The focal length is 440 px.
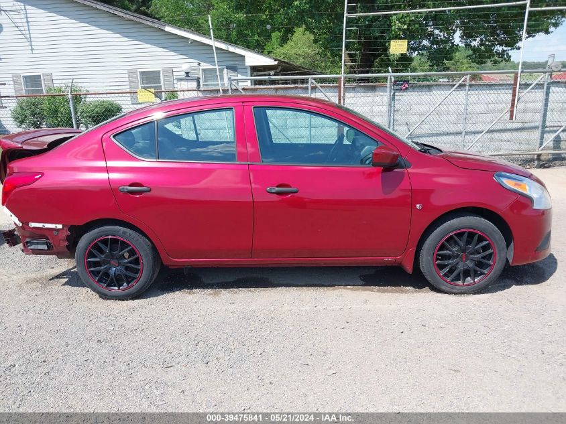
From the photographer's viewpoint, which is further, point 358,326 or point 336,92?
point 336,92

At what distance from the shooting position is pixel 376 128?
386 centimetres

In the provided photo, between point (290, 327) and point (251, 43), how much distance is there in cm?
2837

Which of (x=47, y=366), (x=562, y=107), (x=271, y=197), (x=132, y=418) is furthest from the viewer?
(x=562, y=107)

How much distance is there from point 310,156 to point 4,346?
2.85 meters

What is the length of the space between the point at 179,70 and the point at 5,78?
760 cm

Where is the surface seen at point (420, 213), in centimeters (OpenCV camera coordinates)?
(118, 1, 374)

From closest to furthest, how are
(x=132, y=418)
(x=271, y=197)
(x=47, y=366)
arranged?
(x=132, y=418), (x=47, y=366), (x=271, y=197)

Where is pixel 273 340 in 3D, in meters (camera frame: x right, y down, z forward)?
(-0.07, 0.98, 3.30)

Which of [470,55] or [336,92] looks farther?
[470,55]

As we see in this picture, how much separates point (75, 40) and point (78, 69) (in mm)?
1182

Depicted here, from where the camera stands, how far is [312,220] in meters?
3.74

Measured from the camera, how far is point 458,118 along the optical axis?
33.0 feet

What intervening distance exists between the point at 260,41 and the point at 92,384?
30056 mm

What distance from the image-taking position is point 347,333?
3375mm

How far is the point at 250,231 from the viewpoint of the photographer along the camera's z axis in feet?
12.4

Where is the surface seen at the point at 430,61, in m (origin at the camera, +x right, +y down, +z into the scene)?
(5.33, -5.43, 15.75)

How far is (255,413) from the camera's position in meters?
2.58

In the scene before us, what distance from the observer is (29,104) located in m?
13.9

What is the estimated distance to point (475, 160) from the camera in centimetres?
396

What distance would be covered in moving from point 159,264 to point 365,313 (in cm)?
191

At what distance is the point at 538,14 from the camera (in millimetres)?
14579

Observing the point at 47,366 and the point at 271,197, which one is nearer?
the point at 47,366
